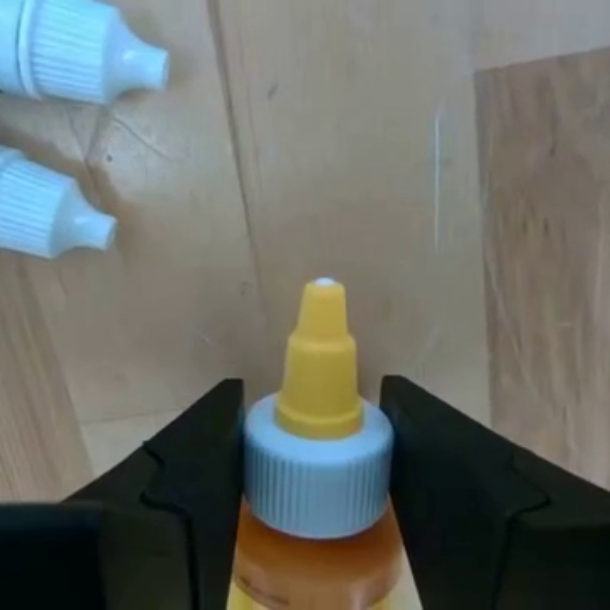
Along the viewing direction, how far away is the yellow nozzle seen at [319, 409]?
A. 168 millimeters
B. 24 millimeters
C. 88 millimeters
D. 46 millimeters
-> C. 88 millimeters
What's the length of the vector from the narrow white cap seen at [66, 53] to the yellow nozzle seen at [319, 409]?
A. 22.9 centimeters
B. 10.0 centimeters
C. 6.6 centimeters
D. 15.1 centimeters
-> C. 6.6 centimeters
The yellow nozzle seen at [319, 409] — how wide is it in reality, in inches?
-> 0.4 inches.
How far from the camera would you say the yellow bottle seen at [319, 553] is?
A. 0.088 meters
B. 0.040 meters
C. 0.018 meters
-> A. 0.088 meters
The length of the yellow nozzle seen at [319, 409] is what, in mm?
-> 25 millimeters.
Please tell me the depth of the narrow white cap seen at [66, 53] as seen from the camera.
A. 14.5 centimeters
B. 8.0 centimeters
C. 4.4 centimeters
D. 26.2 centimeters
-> B. 8.0 centimeters
